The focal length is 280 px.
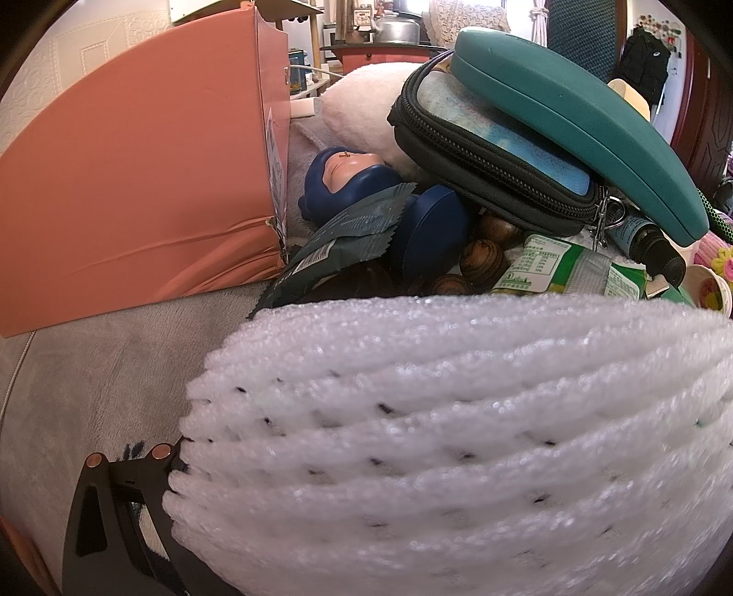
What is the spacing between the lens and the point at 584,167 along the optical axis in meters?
0.155

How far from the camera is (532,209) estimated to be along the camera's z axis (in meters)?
0.159

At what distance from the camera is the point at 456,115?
179 mm

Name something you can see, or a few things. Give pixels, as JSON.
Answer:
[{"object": "salmon-pink box", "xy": [138, 184]}, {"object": "white foam fruit net", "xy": [458, 440]}, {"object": "black zip pouch", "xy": [495, 161]}, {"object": "teal glasses case", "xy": [573, 115]}, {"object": "grey fleece blanket", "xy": [92, 367]}, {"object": "dark teal snack packet", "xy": [339, 243]}]

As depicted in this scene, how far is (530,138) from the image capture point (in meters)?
0.166
